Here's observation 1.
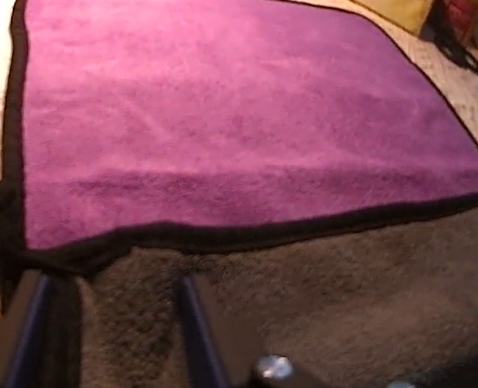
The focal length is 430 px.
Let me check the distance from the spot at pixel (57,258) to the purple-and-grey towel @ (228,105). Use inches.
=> 4.6
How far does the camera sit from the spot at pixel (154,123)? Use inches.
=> 7.1
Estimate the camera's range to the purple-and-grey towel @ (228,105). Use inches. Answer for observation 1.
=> 8.1
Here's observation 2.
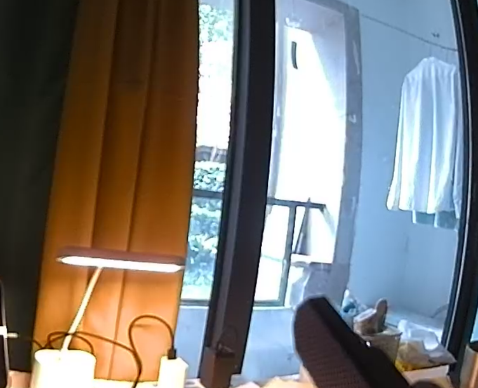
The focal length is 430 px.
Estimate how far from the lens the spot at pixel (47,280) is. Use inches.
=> 23.9
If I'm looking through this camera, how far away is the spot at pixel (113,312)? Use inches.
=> 25.1
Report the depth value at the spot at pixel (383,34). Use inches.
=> 78.3
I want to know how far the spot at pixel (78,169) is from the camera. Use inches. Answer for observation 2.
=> 23.5
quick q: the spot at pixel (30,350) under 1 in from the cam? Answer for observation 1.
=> no
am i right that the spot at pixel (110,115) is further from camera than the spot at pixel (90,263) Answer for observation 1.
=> yes
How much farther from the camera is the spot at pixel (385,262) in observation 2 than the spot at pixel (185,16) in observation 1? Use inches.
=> 85.5
